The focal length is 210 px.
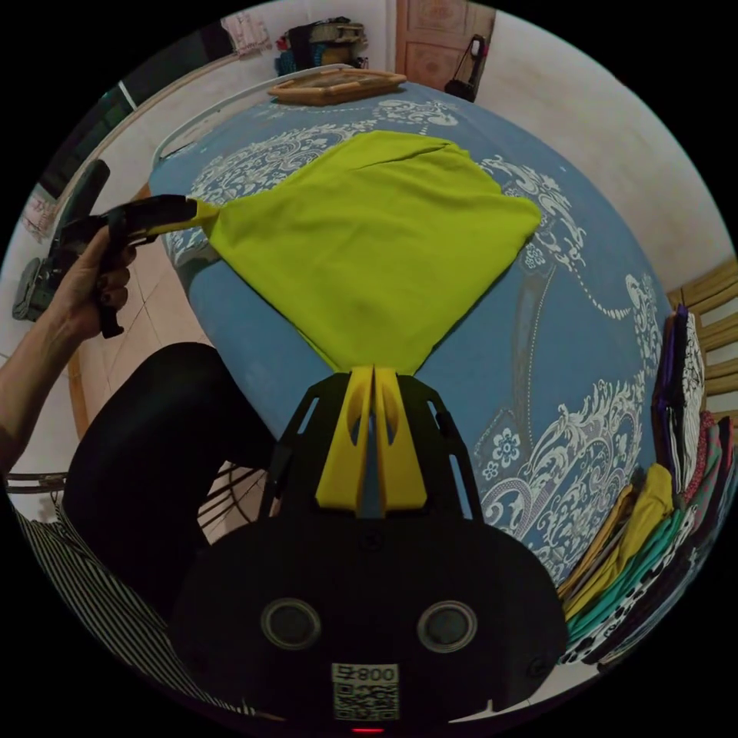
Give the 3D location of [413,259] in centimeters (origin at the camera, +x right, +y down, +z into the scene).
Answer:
(5.2, -14.8, 25.1)

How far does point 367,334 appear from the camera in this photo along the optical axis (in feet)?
0.777

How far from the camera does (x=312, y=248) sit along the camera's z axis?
0.801ft

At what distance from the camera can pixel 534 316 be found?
0.268 metres

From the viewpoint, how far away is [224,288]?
265 millimetres

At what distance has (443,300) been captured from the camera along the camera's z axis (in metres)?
0.247

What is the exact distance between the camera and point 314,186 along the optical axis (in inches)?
9.83

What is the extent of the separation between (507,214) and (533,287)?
0.467 ft

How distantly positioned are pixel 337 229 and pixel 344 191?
0.271 ft

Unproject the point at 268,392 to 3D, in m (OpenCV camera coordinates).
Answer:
(-0.130, 0.021, 0.252)

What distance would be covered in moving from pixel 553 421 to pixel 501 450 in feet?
0.338

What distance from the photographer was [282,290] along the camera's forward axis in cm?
24.0

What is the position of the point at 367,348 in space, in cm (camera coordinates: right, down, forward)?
(-0.5, -2.9, 23.5)

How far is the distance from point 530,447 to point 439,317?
221 millimetres

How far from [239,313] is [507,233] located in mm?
438

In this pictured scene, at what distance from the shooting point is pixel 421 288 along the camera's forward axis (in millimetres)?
248

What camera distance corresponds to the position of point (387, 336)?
238 mm

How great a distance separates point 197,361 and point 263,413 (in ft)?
0.406
